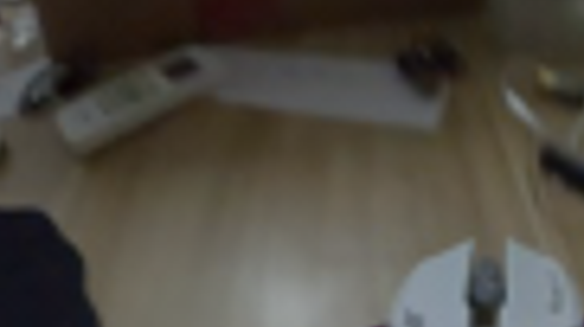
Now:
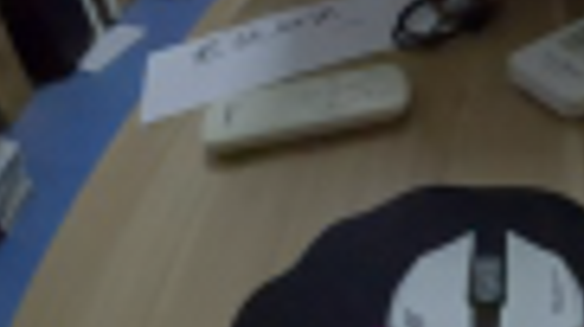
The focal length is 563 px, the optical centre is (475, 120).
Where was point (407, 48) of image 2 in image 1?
[22, 110]
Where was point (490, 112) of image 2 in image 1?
[41, 155]
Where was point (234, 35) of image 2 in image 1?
out of view
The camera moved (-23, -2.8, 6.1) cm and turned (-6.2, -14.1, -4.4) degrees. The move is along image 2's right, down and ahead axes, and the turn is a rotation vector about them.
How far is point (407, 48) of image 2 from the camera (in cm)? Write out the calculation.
In image 1: (22, 110)
Lens distortion: too large to triangulate
Estimated depth: about 36.3 cm
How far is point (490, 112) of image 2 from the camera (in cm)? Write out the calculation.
In image 1: (41, 155)
Lens distortion: too large to triangulate
Estimated depth: about 31.1 cm
